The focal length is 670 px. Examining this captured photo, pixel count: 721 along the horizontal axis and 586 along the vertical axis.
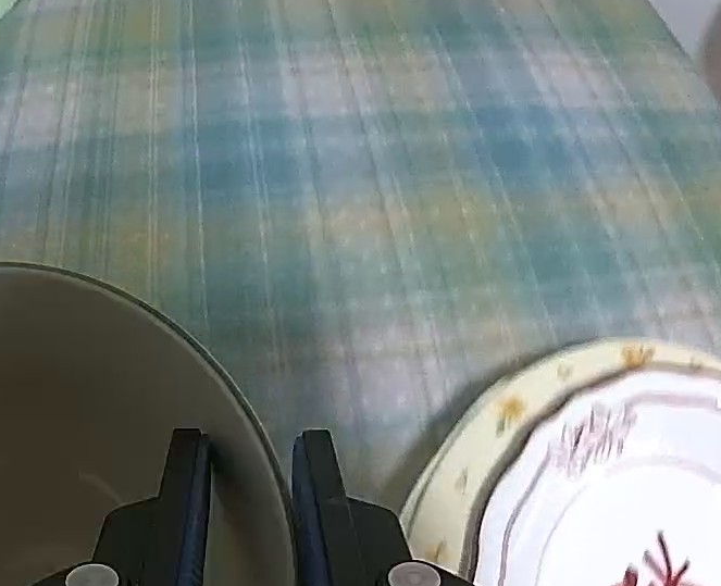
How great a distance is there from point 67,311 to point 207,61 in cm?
30.9

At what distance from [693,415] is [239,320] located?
8.03 inches

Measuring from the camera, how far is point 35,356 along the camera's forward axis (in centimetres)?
13.1

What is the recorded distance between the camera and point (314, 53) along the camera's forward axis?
15.86 inches

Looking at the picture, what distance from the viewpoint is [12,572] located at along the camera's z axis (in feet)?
0.463

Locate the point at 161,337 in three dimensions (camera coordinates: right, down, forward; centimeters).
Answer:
(-3.6, 0.8, 11.7)

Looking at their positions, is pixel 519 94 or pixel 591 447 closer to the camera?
pixel 591 447

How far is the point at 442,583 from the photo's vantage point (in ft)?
0.260

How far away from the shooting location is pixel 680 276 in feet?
1.123

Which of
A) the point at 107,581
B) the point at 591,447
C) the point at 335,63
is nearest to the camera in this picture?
the point at 107,581

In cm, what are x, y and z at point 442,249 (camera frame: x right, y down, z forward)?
(4.1, -2.1, 33.4)

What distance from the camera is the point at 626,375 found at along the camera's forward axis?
9.78 inches

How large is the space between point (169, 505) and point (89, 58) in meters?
0.377

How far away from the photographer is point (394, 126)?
37.5cm

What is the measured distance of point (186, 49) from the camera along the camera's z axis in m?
0.397

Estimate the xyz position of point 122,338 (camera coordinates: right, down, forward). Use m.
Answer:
(-0.045, 0.009, 0.122)

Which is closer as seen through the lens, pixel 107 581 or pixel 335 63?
pixel 107 581

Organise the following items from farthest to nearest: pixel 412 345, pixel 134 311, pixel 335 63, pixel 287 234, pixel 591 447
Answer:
pixel 335 63 → pixel 287 234 → pixel 412 345 → pixel 591 447 → pixel 134 311

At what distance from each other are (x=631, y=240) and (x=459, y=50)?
0.167 m

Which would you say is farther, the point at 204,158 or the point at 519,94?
the point at 519,94

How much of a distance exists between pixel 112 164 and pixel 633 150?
0.310 meters

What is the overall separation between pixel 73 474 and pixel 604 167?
33.6 cm

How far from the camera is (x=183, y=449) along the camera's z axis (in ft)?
0.350
